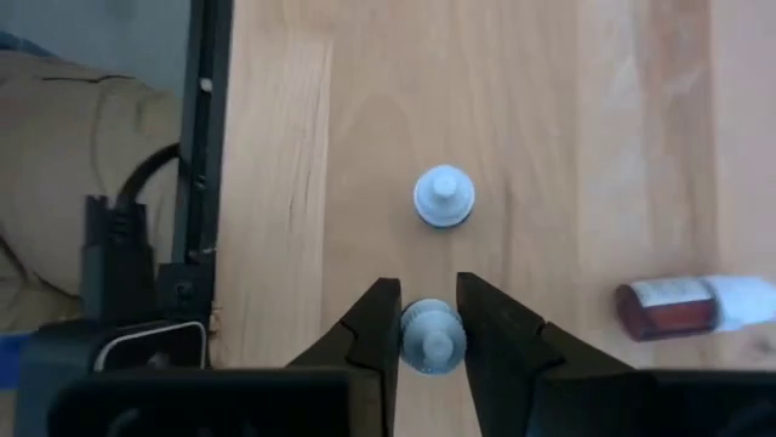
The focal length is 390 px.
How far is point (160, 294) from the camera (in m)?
0.151
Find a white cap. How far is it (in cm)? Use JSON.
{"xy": [432, 329], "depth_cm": 8.4}
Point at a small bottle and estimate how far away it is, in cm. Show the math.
Pixel: (674, 307)
Edge pixels: (693, 276), (699, 333)
Size in pixels = sqrt((699 - 693)**2 + (333 - 276)**2) = 57 px
True size ~ 1.7 cm
Depth = focal length * true size / size in pixels = 390 * 1.7 / 57 = 11.6 cm
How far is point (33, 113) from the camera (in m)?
0.400
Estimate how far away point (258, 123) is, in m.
0.154
